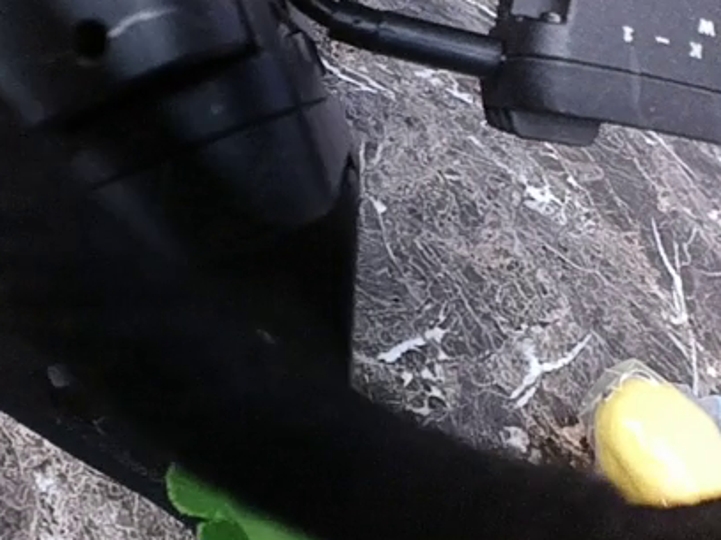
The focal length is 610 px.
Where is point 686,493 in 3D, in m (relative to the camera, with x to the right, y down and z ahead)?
(0.150, 0.100, 0.238)

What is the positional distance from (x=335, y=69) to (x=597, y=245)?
0.203 metres

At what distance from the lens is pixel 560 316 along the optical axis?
1.085ft

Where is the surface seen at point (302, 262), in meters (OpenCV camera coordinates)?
(-0.006, -0.001, 0.067)

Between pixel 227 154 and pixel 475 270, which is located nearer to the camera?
pixel 227 154

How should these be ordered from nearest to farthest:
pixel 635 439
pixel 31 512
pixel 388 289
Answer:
pixel 31 512 → pixel 635 439 → pixel 388 289

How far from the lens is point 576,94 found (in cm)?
7.1

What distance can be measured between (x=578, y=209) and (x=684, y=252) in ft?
0.303

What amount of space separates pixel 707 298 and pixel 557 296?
0.133 meters

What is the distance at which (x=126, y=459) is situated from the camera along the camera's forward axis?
8.9cm

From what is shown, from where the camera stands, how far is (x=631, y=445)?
252mm

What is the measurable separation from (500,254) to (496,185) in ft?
0.168

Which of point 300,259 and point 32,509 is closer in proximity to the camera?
point 300,259

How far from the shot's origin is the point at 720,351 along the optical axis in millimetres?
354

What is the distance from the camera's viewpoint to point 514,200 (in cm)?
36.5

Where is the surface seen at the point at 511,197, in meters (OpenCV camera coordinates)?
(0.093, -0.045, 0.366)

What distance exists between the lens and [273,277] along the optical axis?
0.219 ft

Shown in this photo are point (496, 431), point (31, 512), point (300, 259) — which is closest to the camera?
point (300, 259)

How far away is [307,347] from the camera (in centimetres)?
7.4

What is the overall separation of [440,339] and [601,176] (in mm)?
192

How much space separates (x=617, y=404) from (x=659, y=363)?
3.72 inches

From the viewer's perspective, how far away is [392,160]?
1.165ft

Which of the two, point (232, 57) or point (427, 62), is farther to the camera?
point (427, 62)
